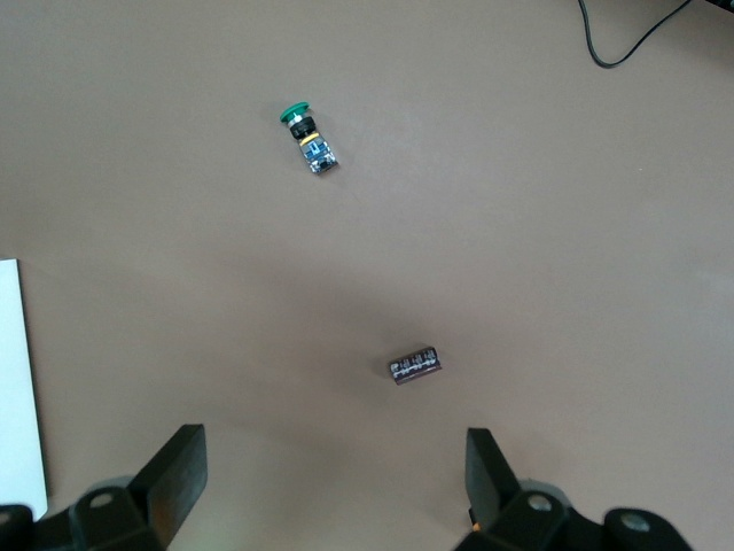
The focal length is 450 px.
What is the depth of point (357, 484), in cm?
60.5
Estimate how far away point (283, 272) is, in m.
0.563
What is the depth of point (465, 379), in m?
0.581
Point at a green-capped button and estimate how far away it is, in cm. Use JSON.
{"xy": [307, 136], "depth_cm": 51.0}
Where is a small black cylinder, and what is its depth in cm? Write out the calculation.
Location: (415, 366)
Opposite edges: (391, 374), (437, 356)
Span in the image = sqrt((437 - 391)^2 + (374 - 356)^2) = 49 px
True span ≈ 6.2 cm
Distance = focal length * true span / span in the image = 450 * 6.2 / 49 = 56.9 cm
